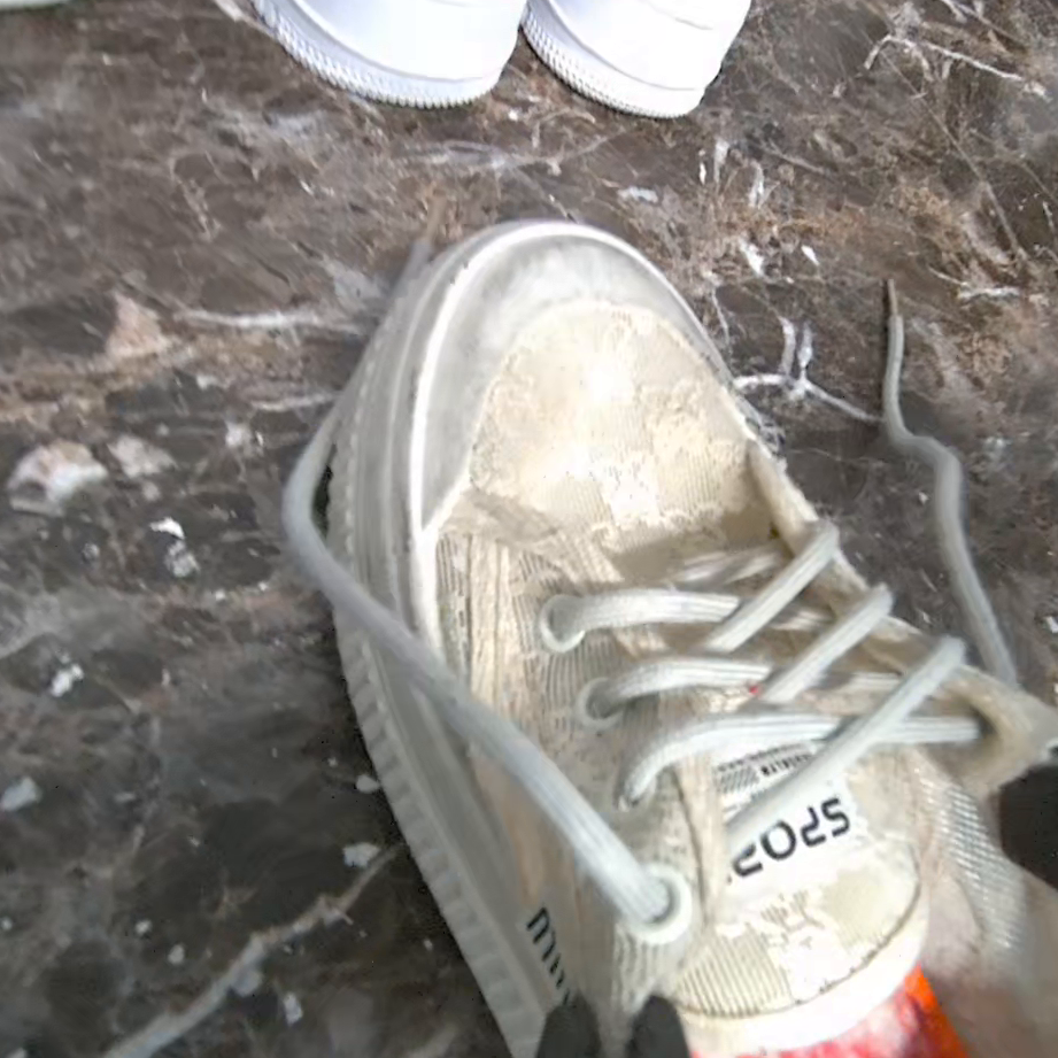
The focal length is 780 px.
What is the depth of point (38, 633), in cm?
14.5
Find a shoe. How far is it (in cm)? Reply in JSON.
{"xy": [393, 8], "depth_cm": 19.6}
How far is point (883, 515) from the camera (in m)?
0.263
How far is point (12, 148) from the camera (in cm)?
17.3
